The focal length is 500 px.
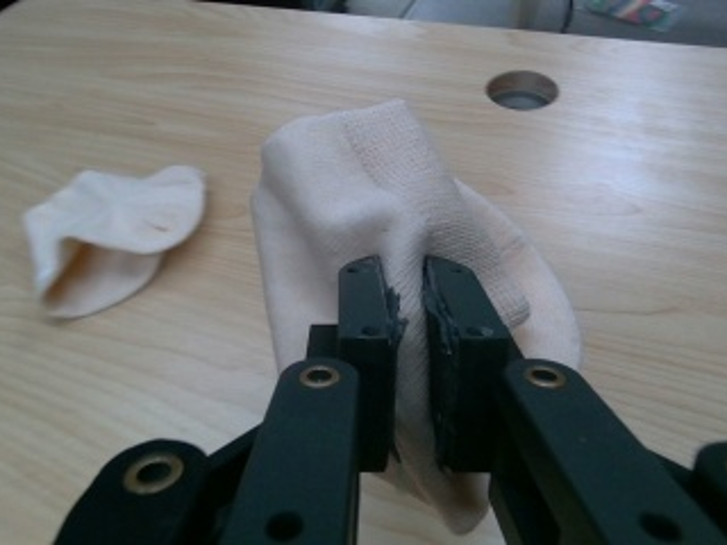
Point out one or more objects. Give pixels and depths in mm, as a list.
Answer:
- sock (110, 232): 262 mm

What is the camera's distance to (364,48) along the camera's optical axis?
40.3cm

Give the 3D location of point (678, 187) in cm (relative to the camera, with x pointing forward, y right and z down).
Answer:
(27.5, 17.6, -4.8)

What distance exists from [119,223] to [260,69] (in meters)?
0.196

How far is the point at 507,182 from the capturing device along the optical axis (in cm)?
29.0

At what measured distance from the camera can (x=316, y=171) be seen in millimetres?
148

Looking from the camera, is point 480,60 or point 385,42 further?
point 385,42

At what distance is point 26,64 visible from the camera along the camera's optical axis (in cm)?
44.4

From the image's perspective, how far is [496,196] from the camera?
28.4 centimetres

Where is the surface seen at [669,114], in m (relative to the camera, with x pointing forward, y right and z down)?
(0.315, 0.196, -0.101)

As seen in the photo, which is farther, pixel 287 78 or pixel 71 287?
pixel 287 78

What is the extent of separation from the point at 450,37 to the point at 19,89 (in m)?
0.366

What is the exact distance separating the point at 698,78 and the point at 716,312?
0.201 metres

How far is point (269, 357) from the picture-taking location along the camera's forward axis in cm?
23.3

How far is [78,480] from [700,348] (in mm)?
273

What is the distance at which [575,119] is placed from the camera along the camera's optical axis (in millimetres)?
320

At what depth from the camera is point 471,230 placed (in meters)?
0.134

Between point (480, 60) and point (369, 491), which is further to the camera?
point (480, 60)
